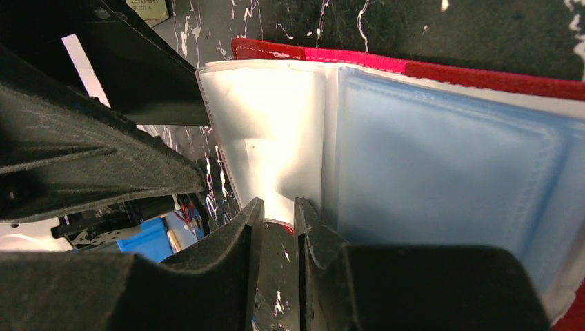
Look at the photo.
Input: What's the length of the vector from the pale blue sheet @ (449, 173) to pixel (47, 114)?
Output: Just about 12.8 cm.
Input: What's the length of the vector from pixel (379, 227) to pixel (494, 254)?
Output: Just about 7.7 cm.
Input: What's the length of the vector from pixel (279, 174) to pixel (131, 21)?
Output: Just about 10.5 cm.
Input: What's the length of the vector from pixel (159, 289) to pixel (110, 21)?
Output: Just about 14.8 cm.
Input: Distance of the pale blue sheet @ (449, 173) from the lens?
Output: The depth is 7.9 cm.
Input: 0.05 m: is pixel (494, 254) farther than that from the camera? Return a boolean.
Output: false
